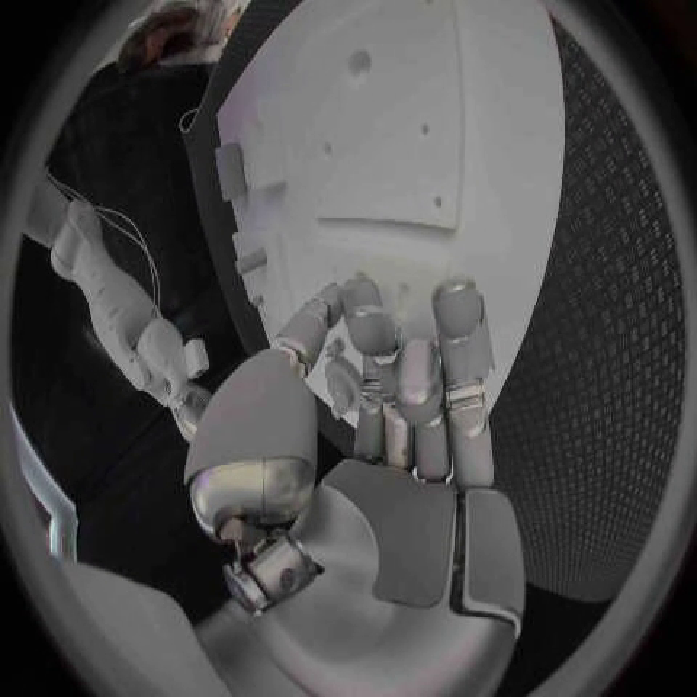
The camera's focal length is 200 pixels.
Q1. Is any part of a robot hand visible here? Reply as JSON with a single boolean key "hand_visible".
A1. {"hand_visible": true}

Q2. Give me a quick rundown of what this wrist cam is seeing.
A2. A grey robotic hand is reaching towards a large pale panel with a curved outline. The panel is in front of a dark textured surface, and a second light-coloured robot hand is off to the left. The frame has a dark, rounded border from the lens.

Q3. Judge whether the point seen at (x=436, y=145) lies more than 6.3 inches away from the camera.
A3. no

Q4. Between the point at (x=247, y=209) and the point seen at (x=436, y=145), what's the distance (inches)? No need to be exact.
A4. 10

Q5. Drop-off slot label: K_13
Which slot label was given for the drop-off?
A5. K_13

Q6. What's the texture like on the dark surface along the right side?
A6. It's covered in a repeating grid of small, light dash-like marks.

